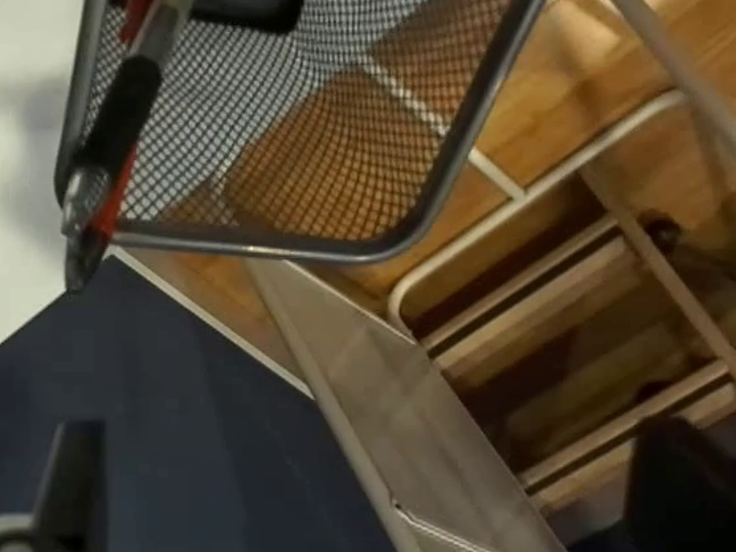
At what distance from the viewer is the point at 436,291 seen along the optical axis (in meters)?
1.497

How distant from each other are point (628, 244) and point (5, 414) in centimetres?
90.9

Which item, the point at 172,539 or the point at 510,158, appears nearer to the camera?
the point at 172,539

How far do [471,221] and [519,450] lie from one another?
57.2 cm

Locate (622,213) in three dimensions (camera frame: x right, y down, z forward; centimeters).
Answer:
(33.3, -8.0, 140.3)

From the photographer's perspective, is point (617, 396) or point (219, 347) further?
point (617, 396)

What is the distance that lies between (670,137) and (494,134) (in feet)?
0.853

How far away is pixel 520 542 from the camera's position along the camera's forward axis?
103.9 centimetres

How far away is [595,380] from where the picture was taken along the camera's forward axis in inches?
69.25

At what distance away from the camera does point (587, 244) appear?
141.8 cm

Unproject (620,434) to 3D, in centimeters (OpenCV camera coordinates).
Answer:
(31.0, 20.2, 129.2)

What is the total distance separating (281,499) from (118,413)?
0.902 feet

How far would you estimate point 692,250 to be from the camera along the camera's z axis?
5.214ft

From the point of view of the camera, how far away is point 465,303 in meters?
1.531

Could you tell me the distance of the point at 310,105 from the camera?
0.343m

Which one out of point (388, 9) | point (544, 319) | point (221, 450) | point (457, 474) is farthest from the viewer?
point (544, 319)

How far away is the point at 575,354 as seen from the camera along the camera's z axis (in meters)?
1.698
